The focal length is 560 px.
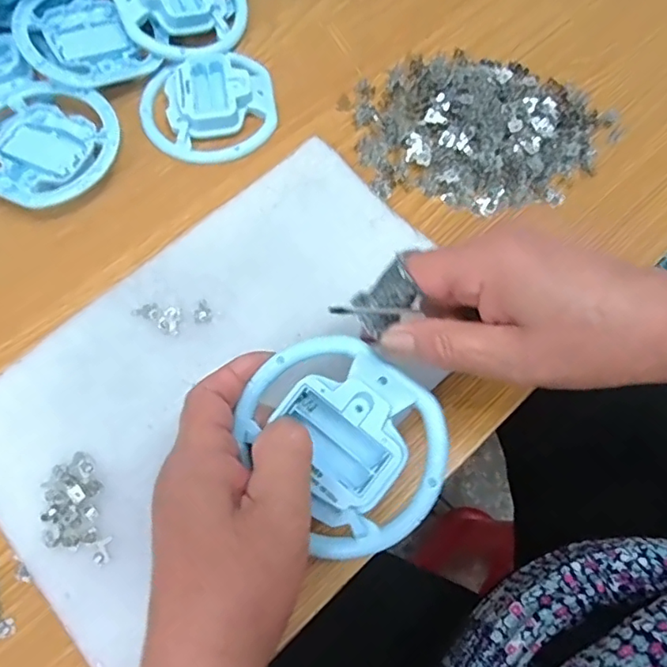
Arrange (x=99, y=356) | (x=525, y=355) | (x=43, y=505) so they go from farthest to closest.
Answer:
(x=99, y=356), (x=43, y=505), (x=525, y=355)

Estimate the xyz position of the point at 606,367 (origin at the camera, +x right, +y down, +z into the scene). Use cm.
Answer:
(11.5, 1.4, 23.5)

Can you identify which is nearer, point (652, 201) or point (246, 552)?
point (246, 552)

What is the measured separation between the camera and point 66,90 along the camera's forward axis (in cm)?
40.4

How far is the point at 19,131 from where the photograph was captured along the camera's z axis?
1.310ft

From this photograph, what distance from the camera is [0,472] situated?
0.313 metres

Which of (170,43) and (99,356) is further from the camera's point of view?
(170,43)

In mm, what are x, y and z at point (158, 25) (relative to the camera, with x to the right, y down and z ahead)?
(-135, -237, 428)

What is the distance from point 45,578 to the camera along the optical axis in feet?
0.961

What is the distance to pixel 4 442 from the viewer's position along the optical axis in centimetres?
32.0

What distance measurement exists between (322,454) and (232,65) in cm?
31.1

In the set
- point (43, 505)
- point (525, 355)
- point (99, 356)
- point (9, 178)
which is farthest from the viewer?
point (9, 178)

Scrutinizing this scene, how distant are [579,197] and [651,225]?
0.179 feet

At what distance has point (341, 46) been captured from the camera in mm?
450

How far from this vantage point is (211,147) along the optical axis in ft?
1.338

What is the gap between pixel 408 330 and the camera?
25.7 centimetres

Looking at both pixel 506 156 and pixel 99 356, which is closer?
pixel 99 356

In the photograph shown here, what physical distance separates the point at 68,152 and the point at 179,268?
0.410 feet

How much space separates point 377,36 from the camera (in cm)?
45.7

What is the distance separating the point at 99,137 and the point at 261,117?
11.6cm

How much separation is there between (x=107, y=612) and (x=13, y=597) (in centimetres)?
5.8

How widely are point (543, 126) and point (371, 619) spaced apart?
476 millimetres

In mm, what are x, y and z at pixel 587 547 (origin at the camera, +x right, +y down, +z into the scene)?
(182, 153, 398)
